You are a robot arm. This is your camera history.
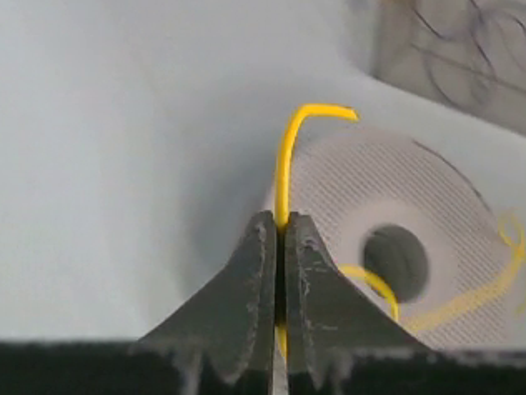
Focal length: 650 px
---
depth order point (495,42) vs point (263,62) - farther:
point (495,42)
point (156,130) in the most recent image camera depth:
19.0 inches
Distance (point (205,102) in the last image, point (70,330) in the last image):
7.6 inches
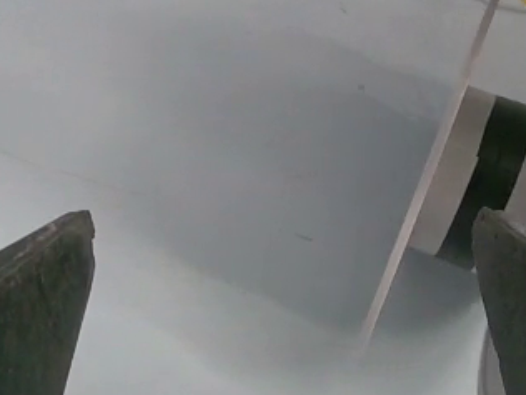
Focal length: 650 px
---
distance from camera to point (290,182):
16.4 inches
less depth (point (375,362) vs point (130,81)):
point (375,362)
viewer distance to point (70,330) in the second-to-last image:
16.5 inches
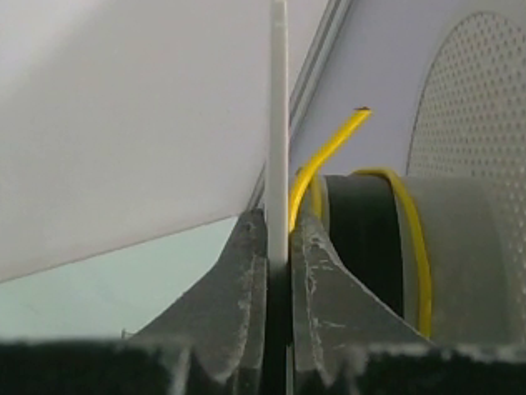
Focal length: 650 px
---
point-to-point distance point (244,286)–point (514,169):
3.6 inches
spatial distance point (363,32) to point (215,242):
16.7 inches
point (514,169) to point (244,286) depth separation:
2.3 inches
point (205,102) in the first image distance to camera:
19.9 inches
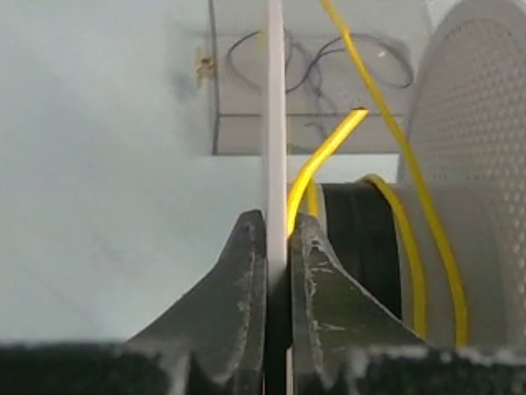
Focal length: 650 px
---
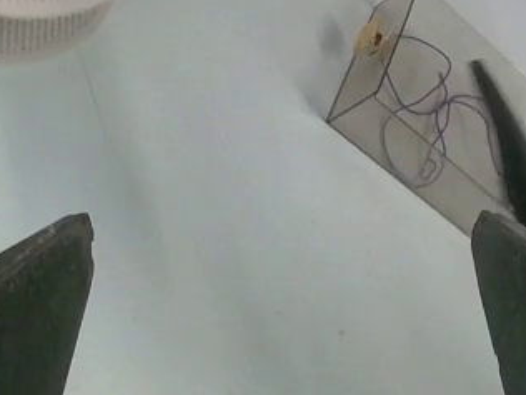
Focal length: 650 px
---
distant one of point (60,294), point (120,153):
point (120,153)
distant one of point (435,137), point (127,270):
point (435,137)
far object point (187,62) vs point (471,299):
point (471,299)
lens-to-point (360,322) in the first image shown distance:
3.4 inches
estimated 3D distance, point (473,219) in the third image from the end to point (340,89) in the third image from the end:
35.9 inches
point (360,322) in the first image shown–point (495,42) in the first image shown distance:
24.7 inches
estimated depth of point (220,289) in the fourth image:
3.9 inches
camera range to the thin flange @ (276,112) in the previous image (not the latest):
5.3 inches
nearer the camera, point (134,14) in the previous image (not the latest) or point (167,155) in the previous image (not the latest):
point (167,155) in the previous image (not the latest)
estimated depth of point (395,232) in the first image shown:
18.4 inches
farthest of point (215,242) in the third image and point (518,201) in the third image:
point (215,242) in the third image
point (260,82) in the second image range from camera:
17.0 inches
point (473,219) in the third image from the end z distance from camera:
6.9 inches
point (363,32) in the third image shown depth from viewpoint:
39.9 inches
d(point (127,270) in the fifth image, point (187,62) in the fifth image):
6.5 inches
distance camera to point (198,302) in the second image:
16.2 inches
